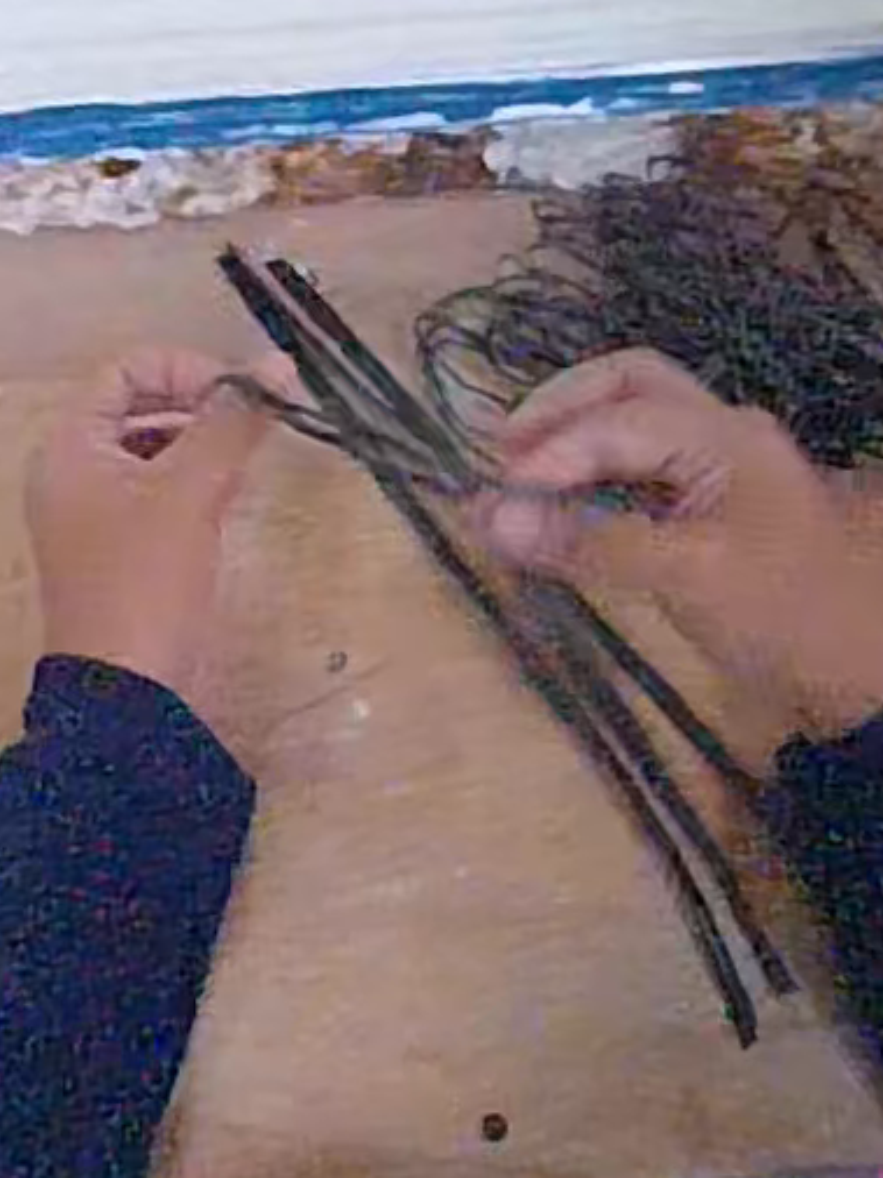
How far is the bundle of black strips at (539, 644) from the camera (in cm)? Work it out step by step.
Endpoints: (236, 246), (792, 993)
Actual size ≈ 32.2 cm
Size in the image = √((792 − 236)² + (993 − 246)²) = 931 px
Focal length ≈ 1400 px
Depth = focal length × actual size / size in the image = 1400 × 32.2 / 931 = 48.4 cm
